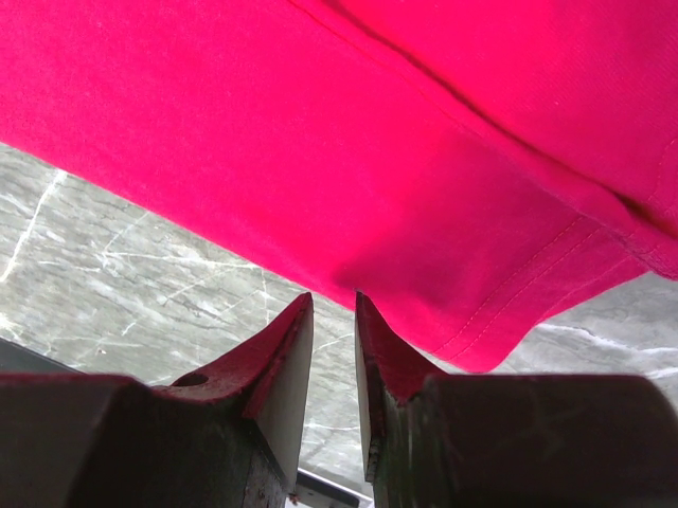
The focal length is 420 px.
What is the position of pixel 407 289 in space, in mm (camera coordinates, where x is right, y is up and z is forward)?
(23, -14, 160)

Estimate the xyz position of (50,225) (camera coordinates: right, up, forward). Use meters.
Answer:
(-0.149, 0.013, 0.207)

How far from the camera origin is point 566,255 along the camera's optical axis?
13.0 cm

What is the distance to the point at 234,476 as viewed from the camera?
0.065 meters

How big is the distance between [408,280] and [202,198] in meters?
0.083

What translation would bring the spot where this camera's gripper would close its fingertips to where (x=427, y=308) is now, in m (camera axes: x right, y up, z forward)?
(0.037, -0.004, 0.014)

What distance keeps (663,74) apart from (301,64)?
0.086 metres

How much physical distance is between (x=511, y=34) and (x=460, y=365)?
128mm

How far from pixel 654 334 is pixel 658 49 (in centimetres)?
10.9

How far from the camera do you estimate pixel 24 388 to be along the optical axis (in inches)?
1.33

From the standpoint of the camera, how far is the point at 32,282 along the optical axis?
0.853 ft

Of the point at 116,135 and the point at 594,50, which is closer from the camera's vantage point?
the point at 594,50

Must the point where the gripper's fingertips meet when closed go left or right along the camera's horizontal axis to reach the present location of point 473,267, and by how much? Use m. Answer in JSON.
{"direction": "right", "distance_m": 0.049}

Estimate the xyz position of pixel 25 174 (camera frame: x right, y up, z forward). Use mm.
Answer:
(-143, 35, 183)

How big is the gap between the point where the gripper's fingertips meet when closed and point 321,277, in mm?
20

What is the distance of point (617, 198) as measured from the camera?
111 millimetres

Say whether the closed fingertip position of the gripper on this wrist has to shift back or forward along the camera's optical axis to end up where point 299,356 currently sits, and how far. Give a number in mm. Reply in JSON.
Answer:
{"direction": "back", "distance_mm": 20}

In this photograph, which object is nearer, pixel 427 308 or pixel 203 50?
pixel 203 50

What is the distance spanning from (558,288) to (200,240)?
14.4 cm

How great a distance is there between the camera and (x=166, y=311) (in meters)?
0.239

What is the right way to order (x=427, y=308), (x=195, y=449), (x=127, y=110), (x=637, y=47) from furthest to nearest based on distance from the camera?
(x=427, y=308), (x=127, y=110), (x=637, y=47), (x=195, y=449)

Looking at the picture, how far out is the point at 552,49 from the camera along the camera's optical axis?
94 mm

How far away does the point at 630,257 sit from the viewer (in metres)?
0.126

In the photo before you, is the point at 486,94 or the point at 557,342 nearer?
the point at 486,94

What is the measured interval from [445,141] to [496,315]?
71 mm

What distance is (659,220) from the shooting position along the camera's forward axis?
0.111 m

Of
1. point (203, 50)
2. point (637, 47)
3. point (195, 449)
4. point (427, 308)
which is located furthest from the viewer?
point (427, 308)
